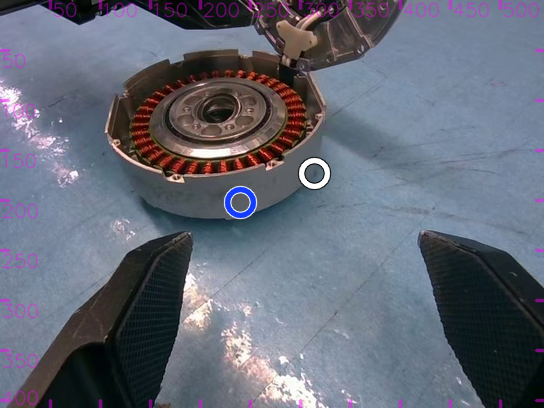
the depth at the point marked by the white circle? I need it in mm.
Approximately 163 mm
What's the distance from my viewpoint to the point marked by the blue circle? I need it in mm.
Approximately 130 mm
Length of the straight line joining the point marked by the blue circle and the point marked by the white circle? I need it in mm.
Approximately 49 mm
